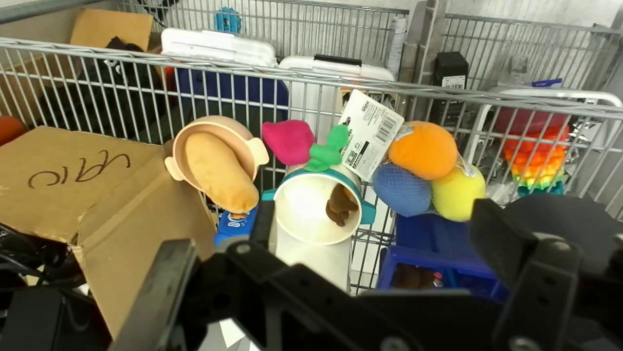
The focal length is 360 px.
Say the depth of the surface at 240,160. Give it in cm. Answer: 49.8 centimeters
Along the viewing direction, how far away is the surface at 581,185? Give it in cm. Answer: 94.5 centimeters
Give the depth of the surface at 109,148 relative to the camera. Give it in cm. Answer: 53.6 centimeters
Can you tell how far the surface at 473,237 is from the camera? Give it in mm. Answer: 159 millimeters
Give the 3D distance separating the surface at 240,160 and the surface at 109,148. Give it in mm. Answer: 209 millimeters
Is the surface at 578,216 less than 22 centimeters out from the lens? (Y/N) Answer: N
